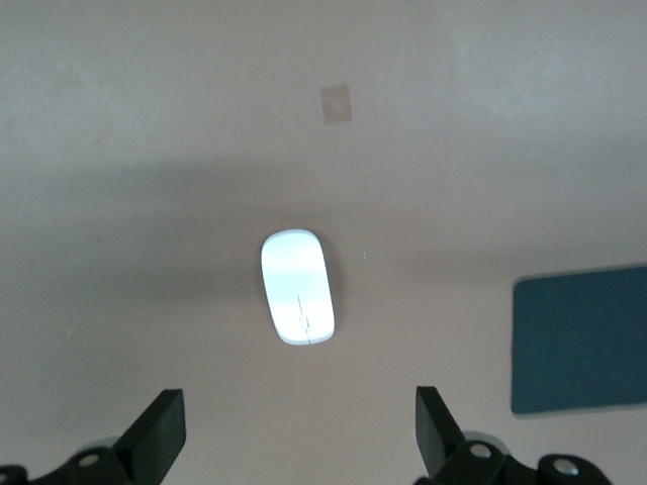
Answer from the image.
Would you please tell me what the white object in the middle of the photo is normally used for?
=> It looks like a computer mouse, which is normally used to move a pointer and click on things on a screen.
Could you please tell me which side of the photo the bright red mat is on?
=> The mat is on the right side, but it is dark teal rather than bright red.
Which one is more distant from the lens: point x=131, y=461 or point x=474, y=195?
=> Point x=474, y=195
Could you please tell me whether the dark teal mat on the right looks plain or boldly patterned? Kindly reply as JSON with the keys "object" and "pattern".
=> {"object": "dark teal mat", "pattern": "plain"}
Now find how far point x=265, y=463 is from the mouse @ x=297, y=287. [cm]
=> 23.0 cm
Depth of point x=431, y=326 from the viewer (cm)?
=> 39.1 cm
